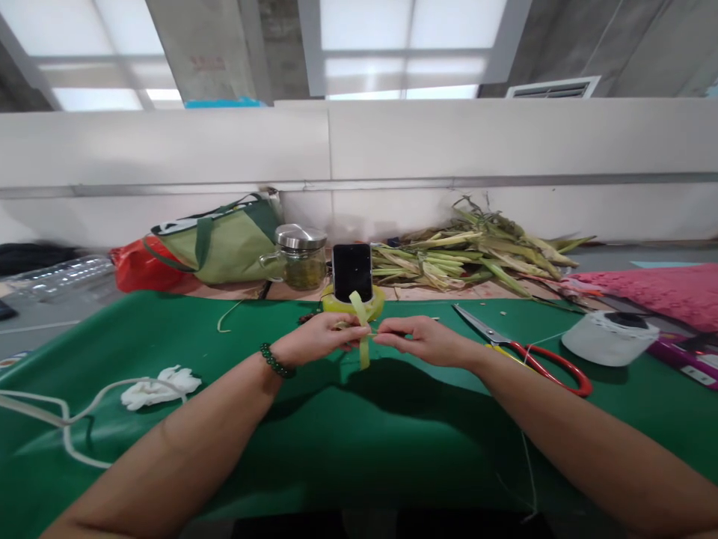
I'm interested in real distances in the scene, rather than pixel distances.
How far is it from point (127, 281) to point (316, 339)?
0.55 metres

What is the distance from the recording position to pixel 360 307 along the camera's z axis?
30.8cm

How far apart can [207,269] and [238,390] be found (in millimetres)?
389

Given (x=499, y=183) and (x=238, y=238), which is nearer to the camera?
(x=238, y=238)

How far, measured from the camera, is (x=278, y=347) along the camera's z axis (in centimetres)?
24.5

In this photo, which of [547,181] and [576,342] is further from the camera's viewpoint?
[547,181]

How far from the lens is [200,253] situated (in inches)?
16.91

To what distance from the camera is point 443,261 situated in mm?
604

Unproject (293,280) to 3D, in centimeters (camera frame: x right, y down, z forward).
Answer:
(-15.6, 3.6, 53.4)

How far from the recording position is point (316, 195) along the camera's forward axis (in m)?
0.64

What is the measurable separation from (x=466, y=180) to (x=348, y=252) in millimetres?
473

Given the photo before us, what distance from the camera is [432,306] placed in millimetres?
498

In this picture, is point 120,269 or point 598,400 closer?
point 598,400

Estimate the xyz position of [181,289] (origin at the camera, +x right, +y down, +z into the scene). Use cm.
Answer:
(-44.3, 6.7, 53.7)

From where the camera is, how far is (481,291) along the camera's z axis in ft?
1.88

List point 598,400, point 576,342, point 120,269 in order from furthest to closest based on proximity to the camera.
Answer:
1. point 120,269
2. point 576,342
3. point 598,400

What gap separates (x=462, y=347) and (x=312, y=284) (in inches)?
13.66

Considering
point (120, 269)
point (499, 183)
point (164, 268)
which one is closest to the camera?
point (120, 269)

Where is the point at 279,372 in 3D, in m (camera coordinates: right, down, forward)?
(-0.085, 0.146, 0.238)

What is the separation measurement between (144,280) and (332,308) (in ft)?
1.57

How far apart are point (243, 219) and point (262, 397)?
0.41m

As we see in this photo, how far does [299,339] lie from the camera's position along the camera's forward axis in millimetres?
250

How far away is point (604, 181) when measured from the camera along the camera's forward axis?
2.394 ft
